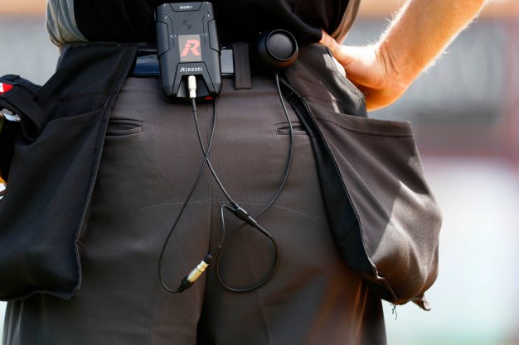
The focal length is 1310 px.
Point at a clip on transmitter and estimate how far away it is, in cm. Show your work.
Pixel: (187, 50)
Edge pixels: (182, 3), (197, 98)
Size in the image = sqrt((197 - 182)^2 + (98 - 3)^2) = 96 px
Actual size: about 11.0 cm
Depth = focal length * actual size / size in the image = 1310 * 11.0 / 96 = 150.1 cm
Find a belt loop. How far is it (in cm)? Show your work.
Pixel: (241, 65)
Edge pixels: (240, 43), (244, 88)
Size in the image = sqrt((244 - 240)^2 + (88 - 43)^2) = 45 px
Actual size: about 5.3 cm
Depth = focal length * actual size / size in the image = 1310 * 5.3 / 45 = 154.3 cm
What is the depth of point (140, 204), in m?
1.462
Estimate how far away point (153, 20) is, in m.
1.530
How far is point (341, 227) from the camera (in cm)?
147.0
